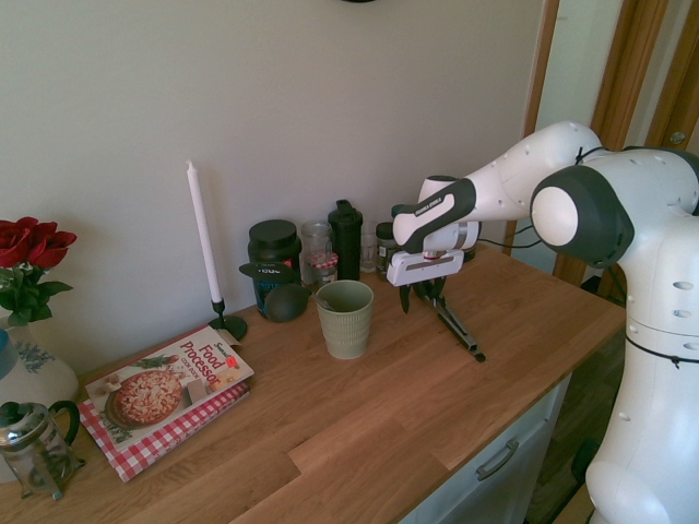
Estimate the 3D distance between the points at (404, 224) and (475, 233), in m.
0.147
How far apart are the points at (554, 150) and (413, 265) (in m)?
0.490
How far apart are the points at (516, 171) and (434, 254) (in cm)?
39.1
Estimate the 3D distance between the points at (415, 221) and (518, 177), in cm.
23.8
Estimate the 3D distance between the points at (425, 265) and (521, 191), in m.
0.428
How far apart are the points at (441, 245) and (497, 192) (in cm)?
21.8
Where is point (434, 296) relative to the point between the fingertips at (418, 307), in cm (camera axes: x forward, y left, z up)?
0.0, -3.9, 2.8
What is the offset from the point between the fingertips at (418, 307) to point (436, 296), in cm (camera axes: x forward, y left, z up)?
-0.9, -4.3, 2.9
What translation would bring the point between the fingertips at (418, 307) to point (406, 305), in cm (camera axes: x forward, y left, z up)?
-4.1, 3.6, 1.0
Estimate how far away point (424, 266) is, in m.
1.014
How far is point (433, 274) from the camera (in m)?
1.039
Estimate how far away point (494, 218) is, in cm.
69.3
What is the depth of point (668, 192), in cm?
46.5
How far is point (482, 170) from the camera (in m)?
0.681
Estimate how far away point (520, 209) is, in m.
0.643
